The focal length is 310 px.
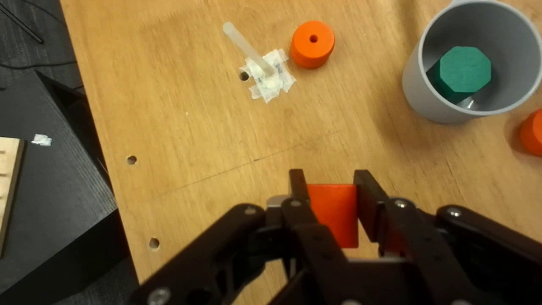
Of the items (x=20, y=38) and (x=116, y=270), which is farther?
(x=20, y=38)

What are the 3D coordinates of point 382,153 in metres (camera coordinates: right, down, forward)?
(0.097, 0.000, 0.274)

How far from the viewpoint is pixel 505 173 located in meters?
0.27

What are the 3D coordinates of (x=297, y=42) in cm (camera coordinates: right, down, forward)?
(2.2, -9.7, 27.1)

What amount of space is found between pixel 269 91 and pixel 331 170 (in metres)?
0.09

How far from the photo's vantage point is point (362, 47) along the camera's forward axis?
0.29 m

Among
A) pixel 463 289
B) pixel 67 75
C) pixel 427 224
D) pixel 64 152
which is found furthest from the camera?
pixel 67 75

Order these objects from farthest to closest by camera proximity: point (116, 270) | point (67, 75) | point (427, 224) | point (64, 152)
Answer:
point (67, 75) > point (116, 270) > point (64, 152) > point (427, 224)

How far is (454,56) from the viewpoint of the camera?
0.777ft

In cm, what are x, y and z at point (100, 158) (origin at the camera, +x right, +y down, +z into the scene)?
(-31.8, 0.8, 57.6)

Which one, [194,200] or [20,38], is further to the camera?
[20,38]

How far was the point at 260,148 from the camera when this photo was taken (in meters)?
0.28

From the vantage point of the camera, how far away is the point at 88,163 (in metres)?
0.55

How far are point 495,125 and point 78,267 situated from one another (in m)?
0.83

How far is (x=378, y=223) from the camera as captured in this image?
0.13m

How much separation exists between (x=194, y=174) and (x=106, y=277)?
940 mm

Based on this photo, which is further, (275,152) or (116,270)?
(116,270)

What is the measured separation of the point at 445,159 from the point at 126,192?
0.941ft

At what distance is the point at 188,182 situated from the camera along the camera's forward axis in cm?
28.4

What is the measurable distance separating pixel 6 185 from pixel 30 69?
0.78 metres

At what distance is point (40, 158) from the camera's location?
559 millimetres

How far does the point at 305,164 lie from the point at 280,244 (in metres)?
0.16

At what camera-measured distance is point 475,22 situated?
9.39 inches
